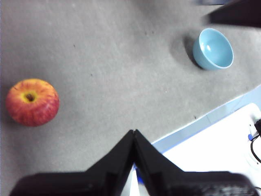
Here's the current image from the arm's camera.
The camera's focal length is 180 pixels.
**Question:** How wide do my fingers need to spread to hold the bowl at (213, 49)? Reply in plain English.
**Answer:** Probably around 0.118 metres.

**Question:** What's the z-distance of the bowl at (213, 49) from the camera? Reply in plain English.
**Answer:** It's roughly 0.557 metres from the lens.

